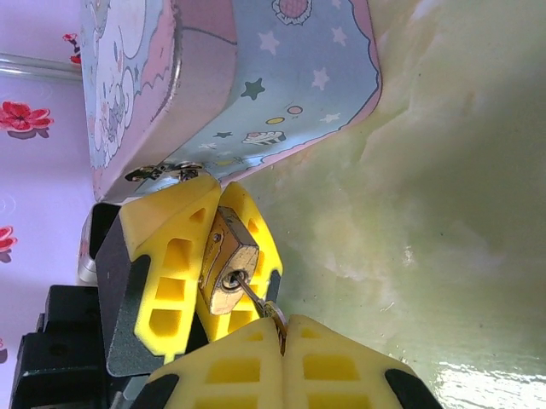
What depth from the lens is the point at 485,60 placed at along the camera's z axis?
0.09 metres

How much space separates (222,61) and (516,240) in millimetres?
90

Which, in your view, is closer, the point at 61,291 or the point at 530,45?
the point at 530,45

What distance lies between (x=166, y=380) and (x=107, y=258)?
0.08 meters

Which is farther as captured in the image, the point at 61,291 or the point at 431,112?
the point at 61,291

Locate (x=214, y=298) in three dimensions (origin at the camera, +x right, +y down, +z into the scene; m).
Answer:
(-0.020, 0.031, 0.111)

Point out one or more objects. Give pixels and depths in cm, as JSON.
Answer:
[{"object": "tin", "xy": [256, 77], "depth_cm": 9.3}]

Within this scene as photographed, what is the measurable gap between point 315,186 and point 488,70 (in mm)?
78

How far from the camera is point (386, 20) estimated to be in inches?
4.47

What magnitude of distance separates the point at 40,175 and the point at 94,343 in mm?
727

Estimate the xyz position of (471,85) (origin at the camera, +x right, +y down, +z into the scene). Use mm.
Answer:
(55, -34, 93)

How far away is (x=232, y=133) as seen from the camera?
0.12m

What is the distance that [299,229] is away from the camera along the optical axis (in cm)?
16.2

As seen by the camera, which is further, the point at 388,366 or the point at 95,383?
the point at 95,383

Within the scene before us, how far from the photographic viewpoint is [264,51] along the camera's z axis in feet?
0.30

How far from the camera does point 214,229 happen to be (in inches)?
4.61

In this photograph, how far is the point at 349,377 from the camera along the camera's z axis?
0.07m

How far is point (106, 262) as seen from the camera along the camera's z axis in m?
0.13
